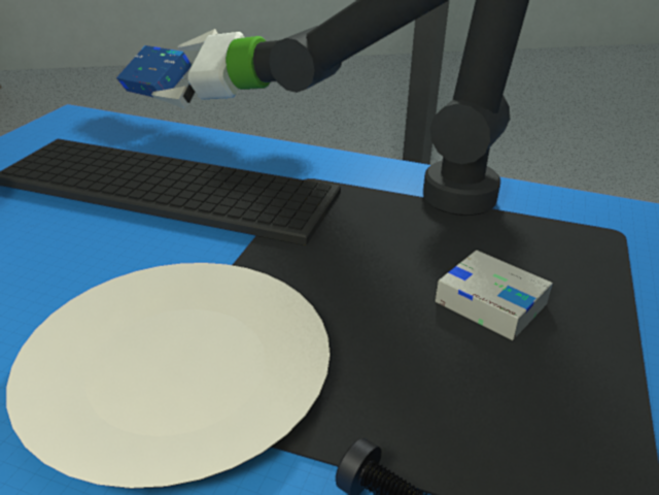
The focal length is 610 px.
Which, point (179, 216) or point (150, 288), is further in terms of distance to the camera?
point (179, 216)

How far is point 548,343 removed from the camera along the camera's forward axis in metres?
0.555

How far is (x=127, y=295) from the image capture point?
58.2 cm

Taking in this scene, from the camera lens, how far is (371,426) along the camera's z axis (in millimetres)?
473

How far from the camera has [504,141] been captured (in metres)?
2.650

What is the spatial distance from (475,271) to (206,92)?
49.5cm

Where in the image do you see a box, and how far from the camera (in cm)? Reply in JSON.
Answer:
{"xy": [493, 294], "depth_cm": 57.1}

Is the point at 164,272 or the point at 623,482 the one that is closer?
the point at 623,482

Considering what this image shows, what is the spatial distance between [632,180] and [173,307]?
223.9 cm

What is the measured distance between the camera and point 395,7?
0.694m

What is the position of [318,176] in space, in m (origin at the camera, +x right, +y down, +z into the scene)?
(-0.015, -0.097, 0.833)

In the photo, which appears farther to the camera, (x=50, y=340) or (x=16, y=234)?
(x=16, y=234)

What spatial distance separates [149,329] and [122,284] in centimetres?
6.4

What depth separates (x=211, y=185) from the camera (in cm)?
76.5

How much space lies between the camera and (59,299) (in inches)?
23.67

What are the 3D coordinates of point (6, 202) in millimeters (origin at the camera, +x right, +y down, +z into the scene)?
(-404, -56, 760)

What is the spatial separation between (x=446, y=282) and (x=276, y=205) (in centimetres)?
23.9

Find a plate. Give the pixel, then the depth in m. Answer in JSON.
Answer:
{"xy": [167, 374], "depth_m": 0.509}

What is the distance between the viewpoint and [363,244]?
68.8 cm

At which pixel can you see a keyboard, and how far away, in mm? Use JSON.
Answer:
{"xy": [176, 189], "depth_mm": 755}
